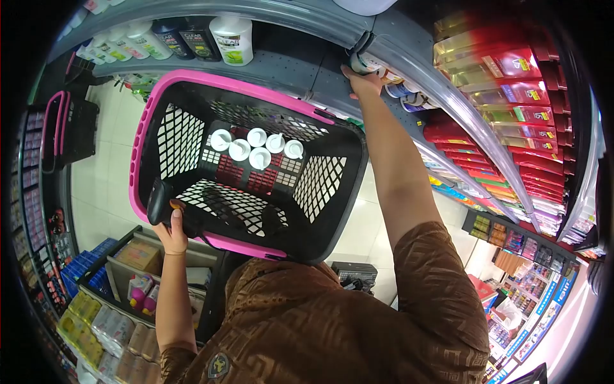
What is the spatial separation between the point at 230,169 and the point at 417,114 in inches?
30.86

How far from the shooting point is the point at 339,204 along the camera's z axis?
1.687ft

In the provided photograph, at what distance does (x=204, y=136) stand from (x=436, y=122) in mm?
915

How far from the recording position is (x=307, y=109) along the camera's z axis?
1.293 feet

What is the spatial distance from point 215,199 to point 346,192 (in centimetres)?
42.8

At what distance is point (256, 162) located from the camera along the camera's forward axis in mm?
596

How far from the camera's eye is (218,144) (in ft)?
1.885

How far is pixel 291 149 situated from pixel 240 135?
0.989 ft

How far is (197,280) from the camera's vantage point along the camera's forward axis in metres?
1.048

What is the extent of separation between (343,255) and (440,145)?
116.0 centimetres

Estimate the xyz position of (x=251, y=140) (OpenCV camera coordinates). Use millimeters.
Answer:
(-194, -205, 606)

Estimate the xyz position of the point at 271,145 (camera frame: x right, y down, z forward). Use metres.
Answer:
(-0.131, -0.190, 0.624)

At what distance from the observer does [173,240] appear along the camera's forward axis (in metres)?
0.320

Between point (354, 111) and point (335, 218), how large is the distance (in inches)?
13.25

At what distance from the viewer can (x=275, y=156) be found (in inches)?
33.07

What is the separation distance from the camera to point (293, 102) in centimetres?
38.3

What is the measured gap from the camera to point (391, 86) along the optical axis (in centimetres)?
50.5

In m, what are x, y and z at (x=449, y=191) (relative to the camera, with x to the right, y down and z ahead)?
(1.165, -0.098, 1.343)
